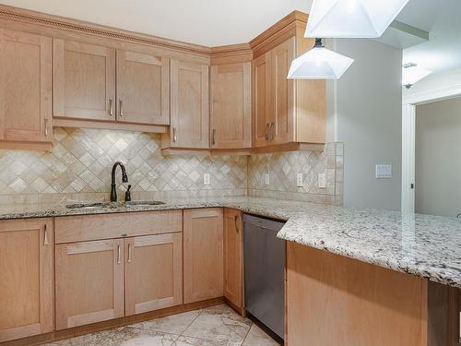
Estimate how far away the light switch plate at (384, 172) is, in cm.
262.1
